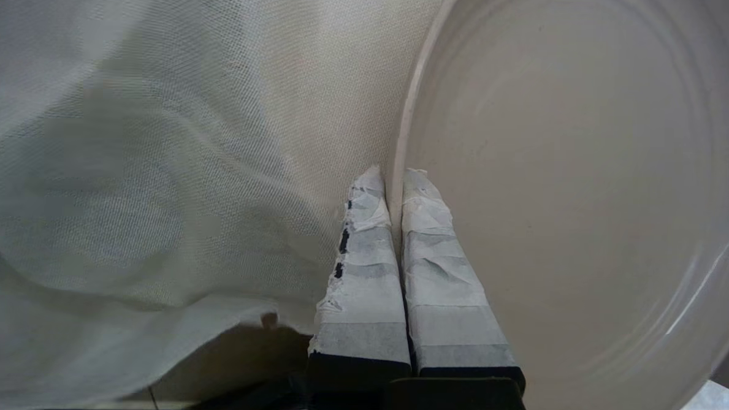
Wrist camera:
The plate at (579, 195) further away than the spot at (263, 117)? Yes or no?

yes

